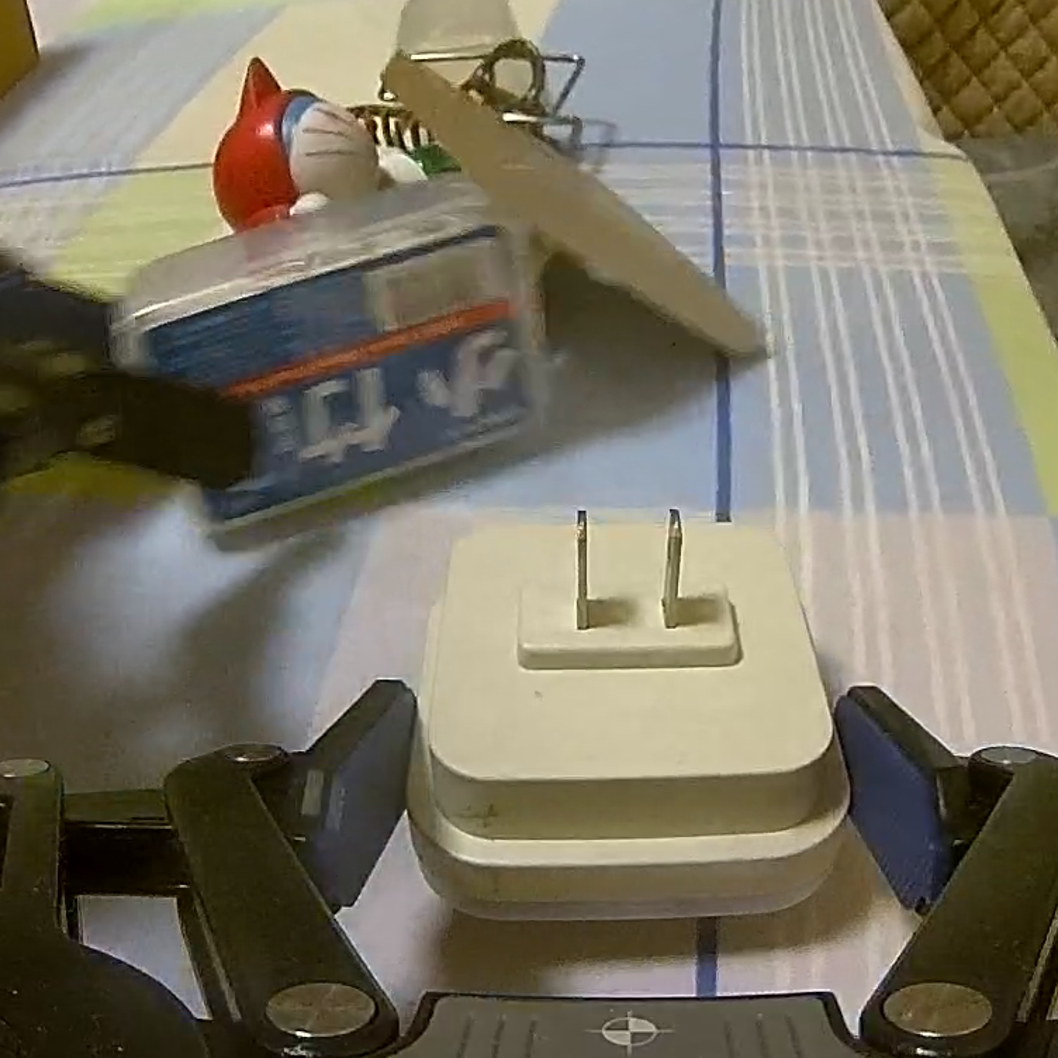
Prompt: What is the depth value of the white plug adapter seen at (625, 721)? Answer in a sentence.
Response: The white plug adapter seen at (625, 721) appears at a camera distance of 125 millimeters.

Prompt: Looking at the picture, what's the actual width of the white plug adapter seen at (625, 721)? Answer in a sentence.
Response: A grasp on the white plug adapter seen at (625, 721) requires a jaw opening of about 51 millimeters.

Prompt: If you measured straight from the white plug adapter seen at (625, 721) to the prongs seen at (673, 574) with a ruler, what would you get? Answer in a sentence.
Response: The segment joining the white plug adapter seen at (625, 721) and the prongs seen at (673, 574) has a length of 22 millimeters.

